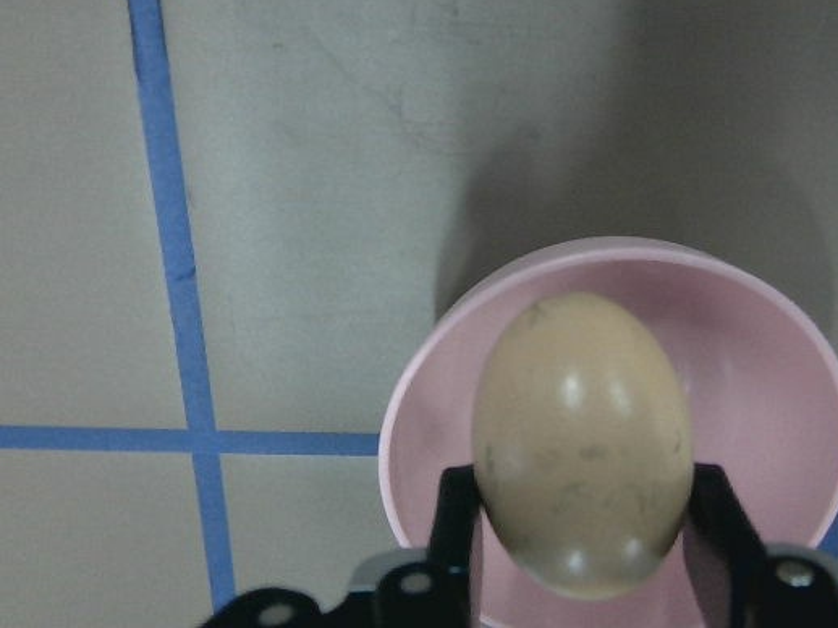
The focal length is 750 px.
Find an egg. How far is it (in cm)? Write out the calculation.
Position in the image: (579, 429)
Endpoints: (473, 445), (691, 445)
Span in the image = 691 − 473 = 218 px
True span ≈ 4.3 cm
Depth = focal length × true span / span in the image = 750 × 4.3 / 218 = 14.8 cm
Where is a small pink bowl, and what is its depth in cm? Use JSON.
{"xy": [761, 373], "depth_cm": 23.4}
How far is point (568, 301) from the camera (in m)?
0.158
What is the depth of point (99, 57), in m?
0.221
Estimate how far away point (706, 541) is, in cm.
13.2
